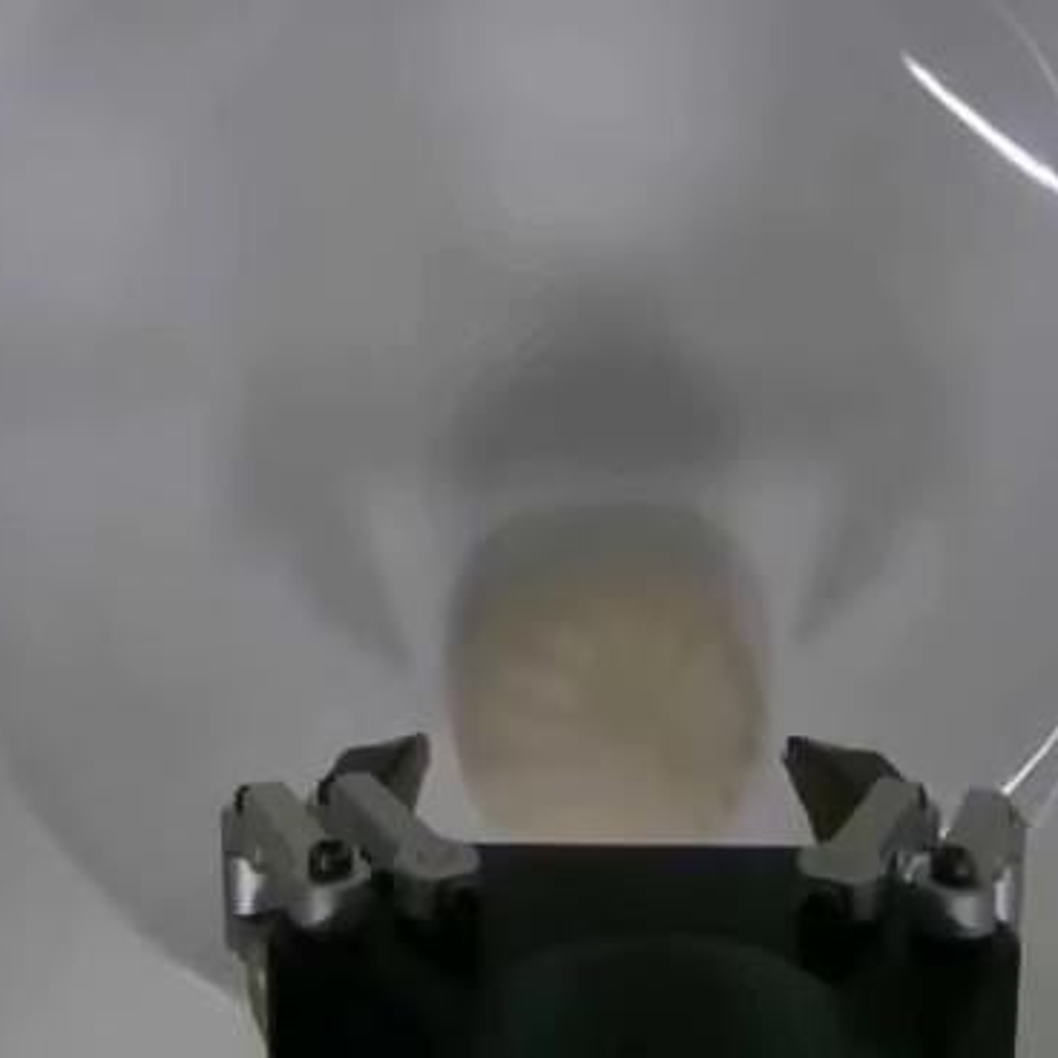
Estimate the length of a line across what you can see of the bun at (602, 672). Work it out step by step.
Actual size ≈ 8.5 cm
Endpoints: (449, 672), (763, 672)
Apparent size = 763 - 449 = 314 px
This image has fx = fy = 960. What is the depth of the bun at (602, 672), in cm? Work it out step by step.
Depth = focal length × actual size / apparent size = 960 × 8.5 / 314 = 26.0 cm
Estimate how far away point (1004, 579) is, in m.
0.266
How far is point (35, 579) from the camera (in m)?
0.237
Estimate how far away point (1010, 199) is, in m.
0.254
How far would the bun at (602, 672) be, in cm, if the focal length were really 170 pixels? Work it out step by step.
Depth = focal length × actual size / apparent size = 170 × 8.5 / 314 = 4.6 cm
